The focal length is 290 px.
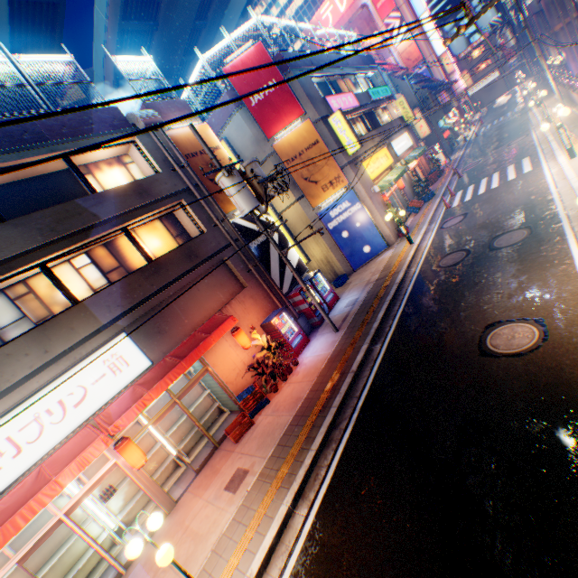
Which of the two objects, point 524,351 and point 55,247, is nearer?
point 524,351

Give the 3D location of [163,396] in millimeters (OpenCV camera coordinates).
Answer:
(-4920, 4245, 11367)

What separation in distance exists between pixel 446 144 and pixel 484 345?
3918 centimetres

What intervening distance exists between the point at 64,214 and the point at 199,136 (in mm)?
5287

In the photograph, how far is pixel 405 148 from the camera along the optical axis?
84.6ft

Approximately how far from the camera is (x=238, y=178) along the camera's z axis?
33.3 feet

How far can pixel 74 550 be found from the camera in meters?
8.60

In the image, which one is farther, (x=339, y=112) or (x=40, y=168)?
(x=339, y=112)

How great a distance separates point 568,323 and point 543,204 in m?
7.67

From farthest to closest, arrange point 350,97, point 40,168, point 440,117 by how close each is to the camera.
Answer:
1. point 440,117
2. point 350,97
3. point 40,168

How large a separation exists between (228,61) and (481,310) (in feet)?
57.4

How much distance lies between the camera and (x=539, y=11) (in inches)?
1396

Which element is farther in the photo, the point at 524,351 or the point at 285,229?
the point at 285,229

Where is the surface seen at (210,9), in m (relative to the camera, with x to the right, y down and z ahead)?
(-7.15, -25.59, 26.45)

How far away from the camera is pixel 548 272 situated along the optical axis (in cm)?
801

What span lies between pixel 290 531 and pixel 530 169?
19723 mm

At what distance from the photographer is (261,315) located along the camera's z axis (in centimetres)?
1327

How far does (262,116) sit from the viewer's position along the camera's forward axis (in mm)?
16359

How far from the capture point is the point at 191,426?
11688 millimetres

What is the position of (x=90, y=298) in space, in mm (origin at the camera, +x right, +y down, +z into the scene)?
(-6270, 300, 9141)

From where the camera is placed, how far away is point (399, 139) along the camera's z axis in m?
25.6

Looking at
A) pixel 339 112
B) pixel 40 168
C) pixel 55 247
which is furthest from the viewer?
pixel 339 112

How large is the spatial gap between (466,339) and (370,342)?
10.5 ft
